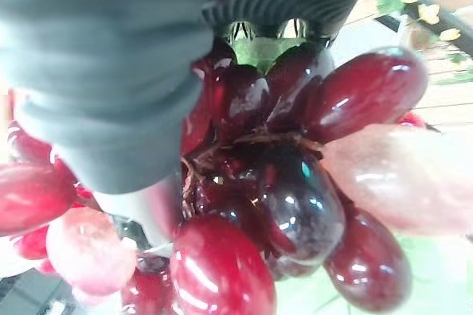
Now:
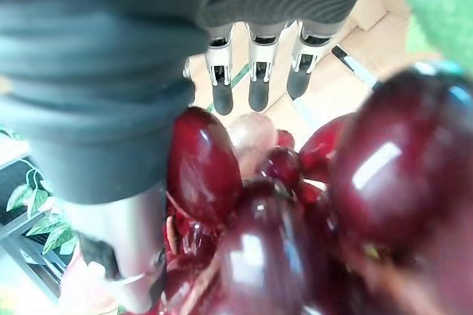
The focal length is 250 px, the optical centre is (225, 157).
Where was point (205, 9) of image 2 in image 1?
on the gripper
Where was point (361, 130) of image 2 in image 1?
on the gripper
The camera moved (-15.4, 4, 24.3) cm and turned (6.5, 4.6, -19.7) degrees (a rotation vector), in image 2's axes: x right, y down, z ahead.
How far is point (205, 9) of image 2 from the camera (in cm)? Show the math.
In image 1: it moves with the camera, so can't triangulate
Estimated depth ~ 6.0 cm
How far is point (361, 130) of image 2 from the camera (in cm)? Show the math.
In image 1: it moves with the camera, so can't triangulate
Estimated depth ~ 7.1 cm
